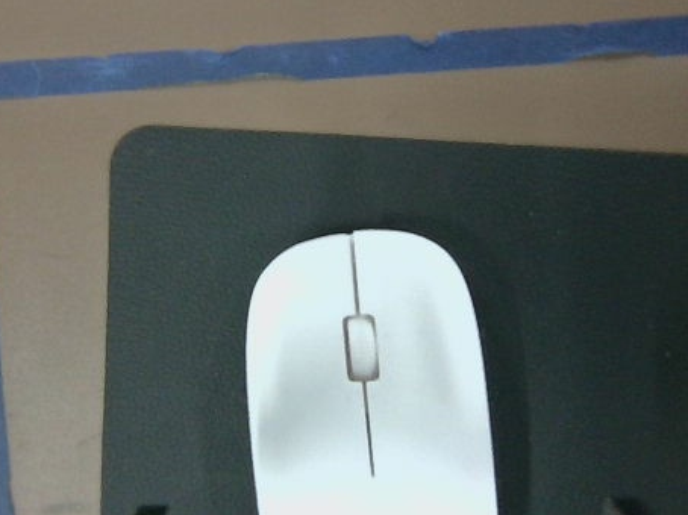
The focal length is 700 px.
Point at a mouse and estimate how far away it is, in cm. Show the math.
Position in the image: (367, 377)
Endpoints: (251, 441), (490, 423)
Apparent size = √((490 − 251)² + (441 − 423)²) = 240 px
Physical size ≈ 6.0 cm
Distance from the camera = focal length × physical size / apparent size = 700 × 6.0 / 240 = 17.5 cm
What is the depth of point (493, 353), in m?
0.188
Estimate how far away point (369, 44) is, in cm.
18.3
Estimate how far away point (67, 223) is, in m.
0.191
